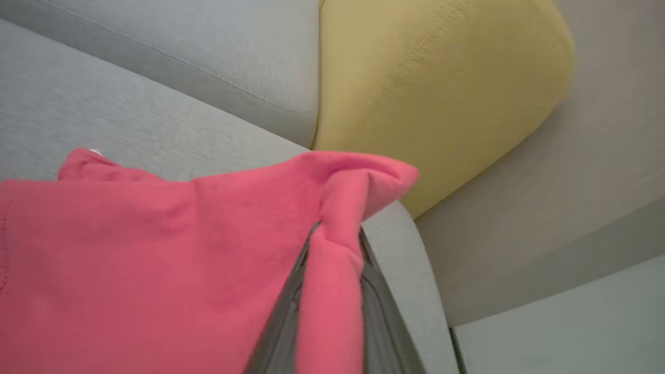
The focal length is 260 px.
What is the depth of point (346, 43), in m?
0.55
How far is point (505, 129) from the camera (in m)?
0.42
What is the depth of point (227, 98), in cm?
41.4
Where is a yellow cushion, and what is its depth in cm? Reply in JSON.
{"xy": [415, 77], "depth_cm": 36.4}
